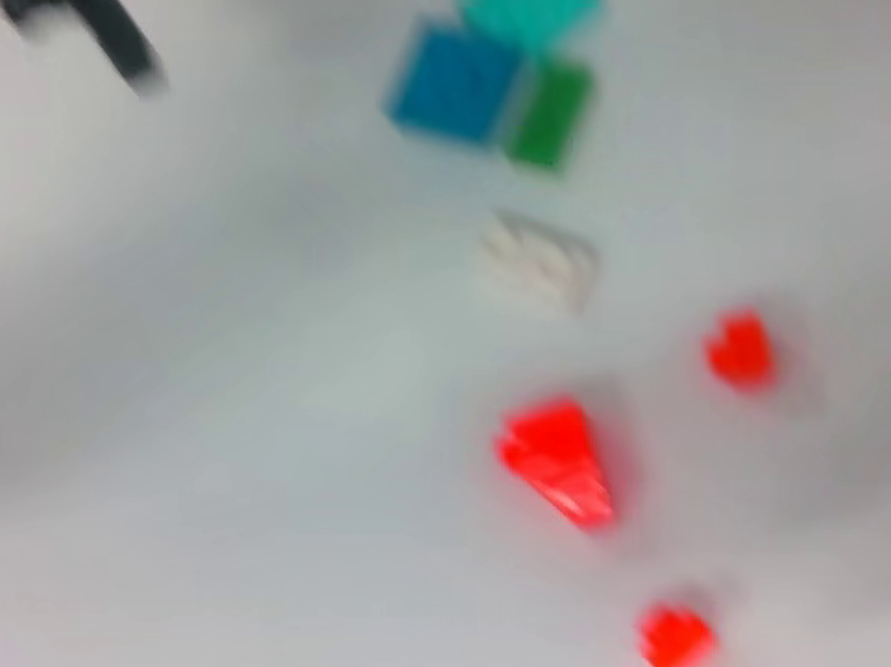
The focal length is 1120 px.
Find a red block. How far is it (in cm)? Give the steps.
Location: (546, 448)
Edge pixels: (534, 410), (568, 516)
Apparent span = sqrt((568 - 534)**2 + (516 - 410)**2) = 111 px
Physical span ~ 2.8 cm
Distance from the camera = focal length * physical span / apparent span = 1120 * 2.8 / 111 = 28.3 cm
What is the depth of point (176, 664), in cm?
30.4
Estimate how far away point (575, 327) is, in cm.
30.6
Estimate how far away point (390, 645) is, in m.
0.29
